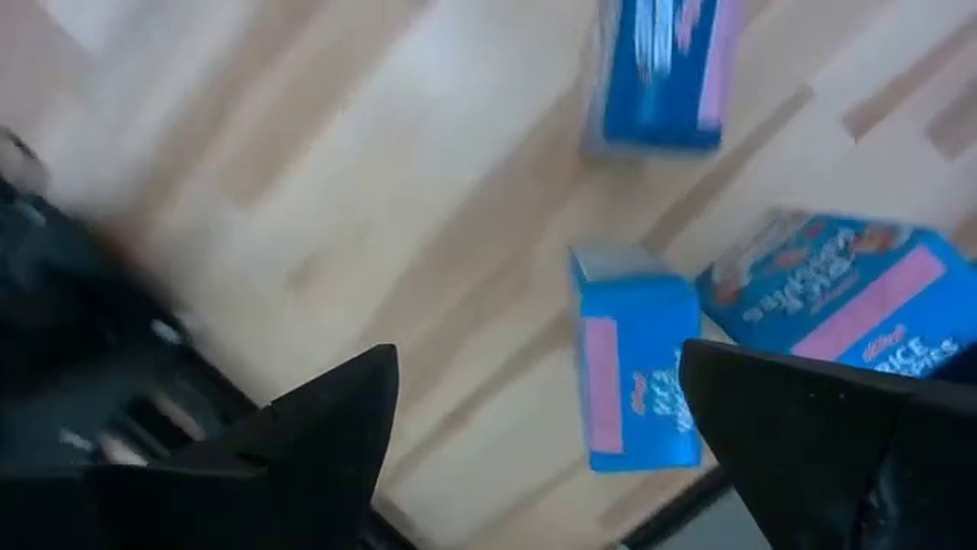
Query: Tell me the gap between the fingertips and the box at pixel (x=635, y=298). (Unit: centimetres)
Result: 8.0
